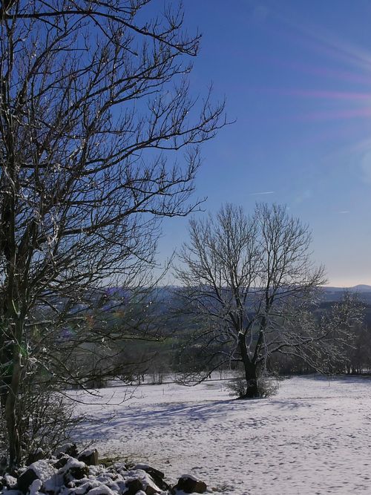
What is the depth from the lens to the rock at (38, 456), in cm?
631.6
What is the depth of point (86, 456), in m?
6.65
